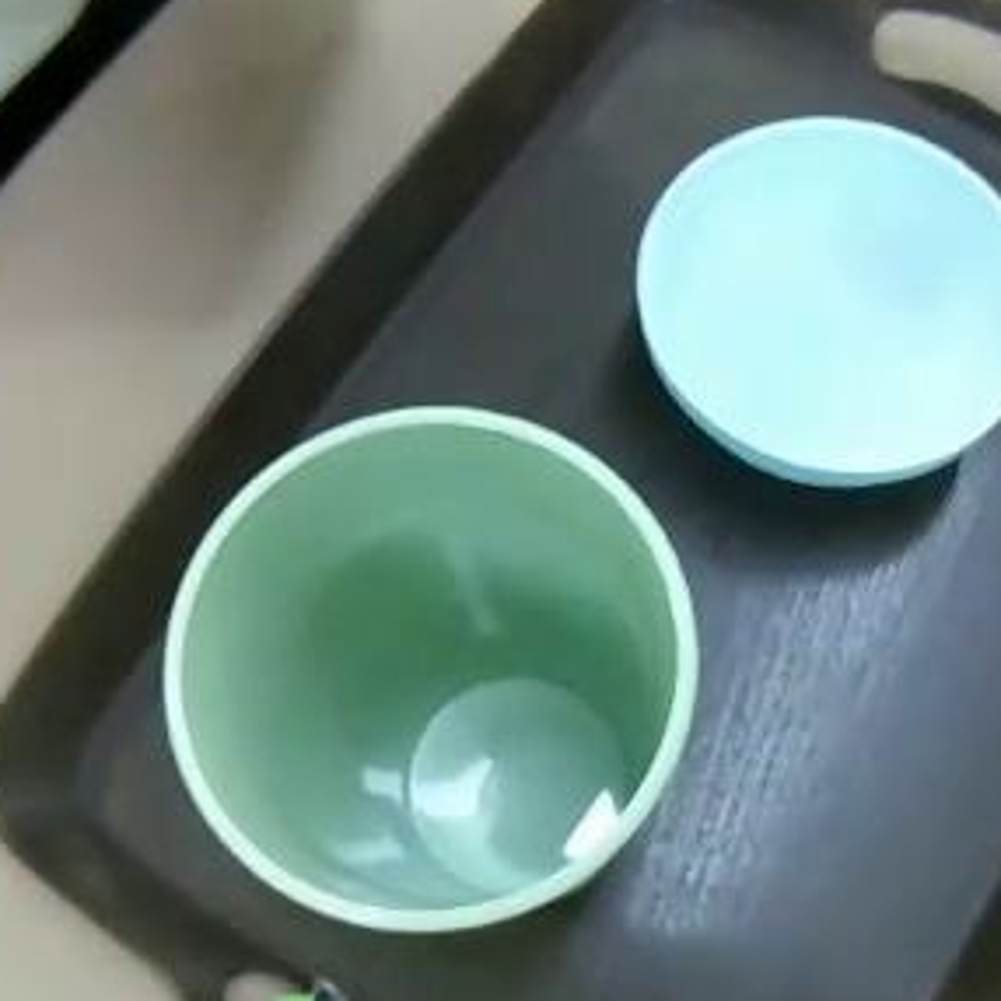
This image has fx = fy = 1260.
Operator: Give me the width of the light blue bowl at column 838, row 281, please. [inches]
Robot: 4.5 in
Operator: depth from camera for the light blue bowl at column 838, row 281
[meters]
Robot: 0.351 m
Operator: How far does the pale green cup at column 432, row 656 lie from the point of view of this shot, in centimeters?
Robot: 32.1 cm
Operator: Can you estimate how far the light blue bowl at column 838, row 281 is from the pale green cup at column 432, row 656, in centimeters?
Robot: 15.6 cm
